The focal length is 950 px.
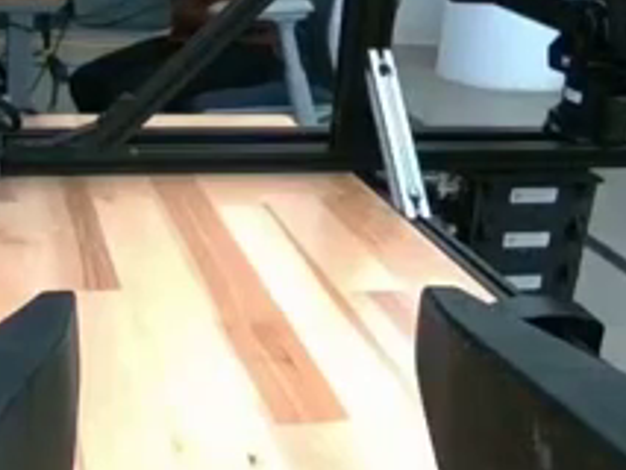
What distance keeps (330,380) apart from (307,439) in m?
0.058

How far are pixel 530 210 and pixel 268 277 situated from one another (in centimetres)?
37.2

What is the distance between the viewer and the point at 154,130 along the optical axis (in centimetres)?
82.2

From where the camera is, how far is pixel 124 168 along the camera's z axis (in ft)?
2.582

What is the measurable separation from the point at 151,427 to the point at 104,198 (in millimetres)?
317

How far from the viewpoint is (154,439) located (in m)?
0.441

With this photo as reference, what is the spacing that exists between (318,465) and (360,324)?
0.493 feet

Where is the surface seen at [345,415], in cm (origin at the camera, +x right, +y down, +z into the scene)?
(1.4, 8.8, 48.3)

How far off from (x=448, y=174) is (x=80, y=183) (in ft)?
1.094

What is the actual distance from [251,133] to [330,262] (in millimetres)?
238

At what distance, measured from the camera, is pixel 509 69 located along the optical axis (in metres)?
4.566

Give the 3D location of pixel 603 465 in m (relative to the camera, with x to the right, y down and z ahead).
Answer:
(0.021, 0.017, 0.074)

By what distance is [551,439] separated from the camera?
0.268 feet

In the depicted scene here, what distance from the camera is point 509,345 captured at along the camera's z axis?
0.305 ft

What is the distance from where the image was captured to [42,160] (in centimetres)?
76.3

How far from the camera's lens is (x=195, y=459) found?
431 millimetres

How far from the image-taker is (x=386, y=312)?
59.7cm

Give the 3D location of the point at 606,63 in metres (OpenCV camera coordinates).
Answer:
(0.265, -0.160, 0.913)
